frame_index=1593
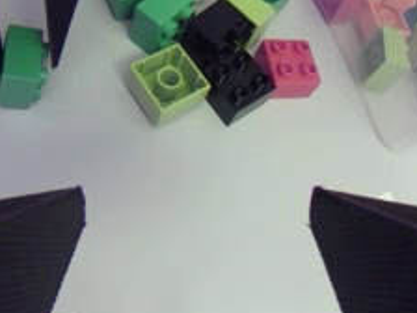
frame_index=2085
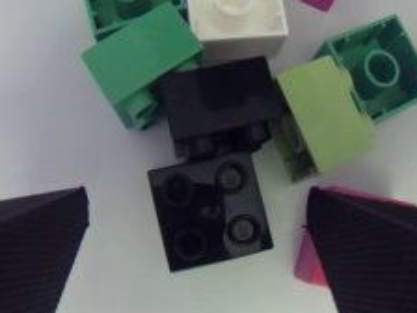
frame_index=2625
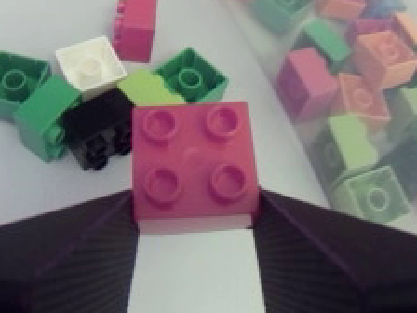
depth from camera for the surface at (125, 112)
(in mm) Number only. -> 199
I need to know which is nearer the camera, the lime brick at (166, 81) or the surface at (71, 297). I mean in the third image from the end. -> surface at (71, 297)
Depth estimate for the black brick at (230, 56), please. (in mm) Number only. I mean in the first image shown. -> 234
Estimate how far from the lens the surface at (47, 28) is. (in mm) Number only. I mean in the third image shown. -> 251
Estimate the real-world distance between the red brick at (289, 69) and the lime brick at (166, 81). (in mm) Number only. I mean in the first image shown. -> 73
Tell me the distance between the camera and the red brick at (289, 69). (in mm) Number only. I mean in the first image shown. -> 243
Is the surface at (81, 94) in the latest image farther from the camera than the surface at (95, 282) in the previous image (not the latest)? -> yep
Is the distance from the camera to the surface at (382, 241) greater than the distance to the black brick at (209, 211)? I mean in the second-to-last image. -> nope
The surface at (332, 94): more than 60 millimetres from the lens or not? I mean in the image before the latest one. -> yep
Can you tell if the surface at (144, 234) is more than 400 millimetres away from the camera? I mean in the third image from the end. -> nope
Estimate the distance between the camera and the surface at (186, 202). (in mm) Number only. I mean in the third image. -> 108
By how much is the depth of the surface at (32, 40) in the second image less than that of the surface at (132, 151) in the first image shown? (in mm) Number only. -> 73
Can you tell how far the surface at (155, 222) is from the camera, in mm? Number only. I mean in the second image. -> 142
